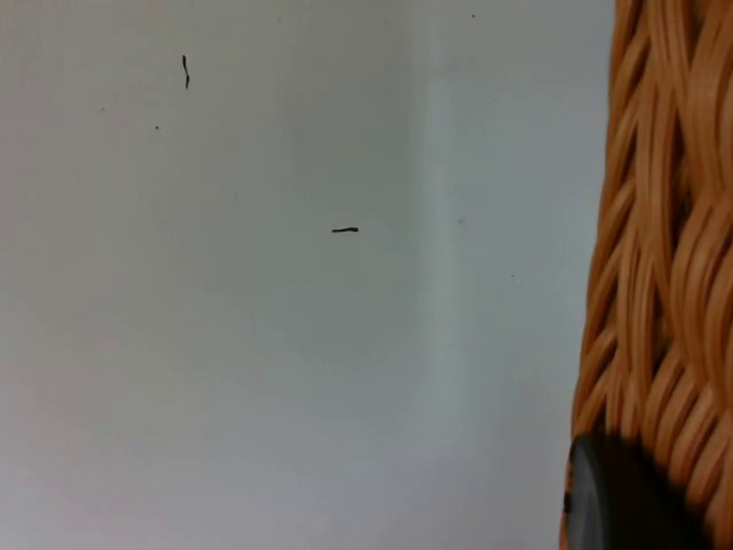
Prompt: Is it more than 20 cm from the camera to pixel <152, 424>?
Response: yes

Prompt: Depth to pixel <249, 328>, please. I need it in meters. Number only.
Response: 0.341

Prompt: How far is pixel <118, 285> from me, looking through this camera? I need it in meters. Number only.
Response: 0.313

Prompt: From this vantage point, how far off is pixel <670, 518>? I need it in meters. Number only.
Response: 0.114

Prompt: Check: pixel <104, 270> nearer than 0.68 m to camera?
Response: yes

